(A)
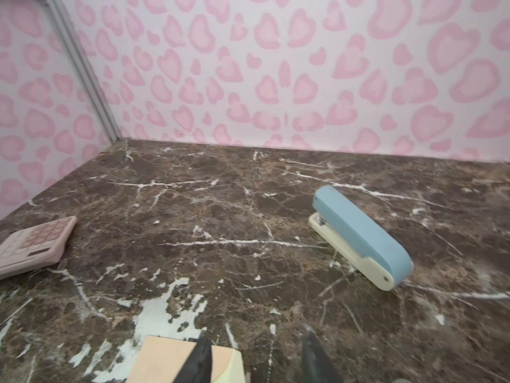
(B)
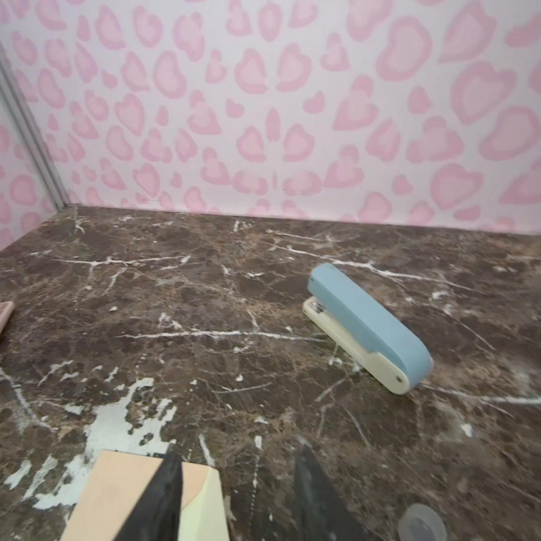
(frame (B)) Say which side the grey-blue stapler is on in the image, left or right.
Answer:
right
